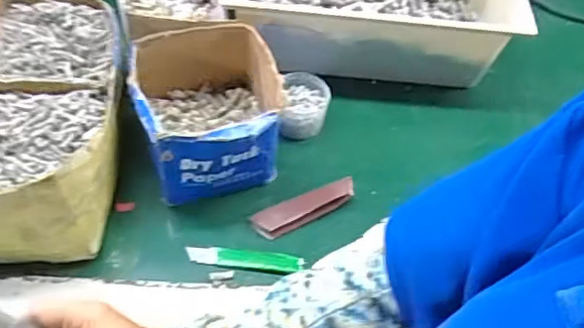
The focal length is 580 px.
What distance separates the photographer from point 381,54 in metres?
0.720

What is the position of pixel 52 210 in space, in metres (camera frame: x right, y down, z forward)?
(-0.208, 0.040, 0.506)

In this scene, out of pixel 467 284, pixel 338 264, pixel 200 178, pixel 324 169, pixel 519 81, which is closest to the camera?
pixel 467 284

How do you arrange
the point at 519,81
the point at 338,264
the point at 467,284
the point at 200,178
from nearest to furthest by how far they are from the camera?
1. the point at 467,284
2. the point at 338,264
3. the point at 200,178
4. the point at 519,81

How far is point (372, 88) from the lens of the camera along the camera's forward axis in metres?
0.758

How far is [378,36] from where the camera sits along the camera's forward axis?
26.94 inches

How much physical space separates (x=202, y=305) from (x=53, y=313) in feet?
0.630

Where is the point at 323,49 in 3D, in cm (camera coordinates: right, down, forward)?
(3.9, -14.0, 71.1)

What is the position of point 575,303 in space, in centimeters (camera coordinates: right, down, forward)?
(8.8, 4.3, 18.3)

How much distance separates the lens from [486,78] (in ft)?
2.492

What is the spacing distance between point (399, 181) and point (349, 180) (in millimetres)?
77

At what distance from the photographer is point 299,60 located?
72.7cm

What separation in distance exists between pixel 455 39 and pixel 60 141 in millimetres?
439

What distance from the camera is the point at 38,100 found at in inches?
21.75

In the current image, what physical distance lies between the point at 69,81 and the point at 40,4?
13.7 cm

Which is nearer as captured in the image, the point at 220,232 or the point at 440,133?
the point at 220,232

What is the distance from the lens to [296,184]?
661mm

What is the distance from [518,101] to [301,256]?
1.167 feet

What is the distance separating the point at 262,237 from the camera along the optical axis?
1.992 ft

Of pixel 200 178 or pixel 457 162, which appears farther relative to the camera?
pixel 457 162

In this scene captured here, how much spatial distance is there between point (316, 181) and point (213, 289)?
180 mm

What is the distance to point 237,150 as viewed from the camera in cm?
56.9
